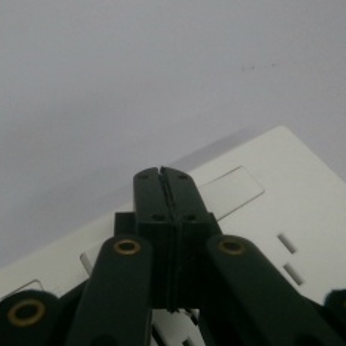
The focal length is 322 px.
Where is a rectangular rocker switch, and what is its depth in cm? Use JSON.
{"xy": [228, 192], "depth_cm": 12.2}
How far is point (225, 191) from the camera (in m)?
0.12
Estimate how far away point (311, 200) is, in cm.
12.5
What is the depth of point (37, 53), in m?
0.19
